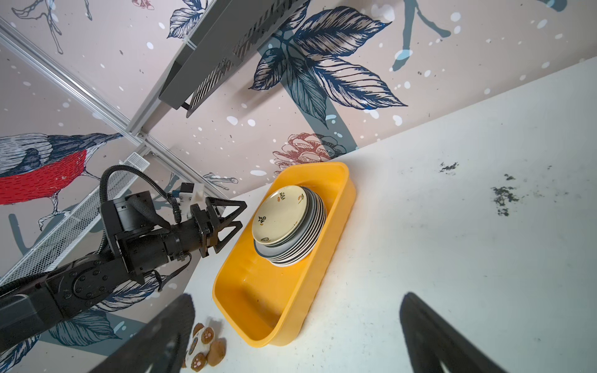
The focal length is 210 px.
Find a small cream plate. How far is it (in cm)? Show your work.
Pixel: (283, 209)
Endpoints: (257, 240), (302, 189)
Span in pixels = √((302 − 257)² + (240 − 189)²) = 68 px
Real span ≈ 15.2 cm
Distance = focal length × real span / span in pixels = 210 × 15.2 / 68 = 46.9 cm
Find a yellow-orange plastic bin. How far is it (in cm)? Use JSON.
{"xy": [264, 296], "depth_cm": 45.6}
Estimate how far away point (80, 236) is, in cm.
52.3
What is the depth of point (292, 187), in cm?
51.7
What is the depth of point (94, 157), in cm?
65.0
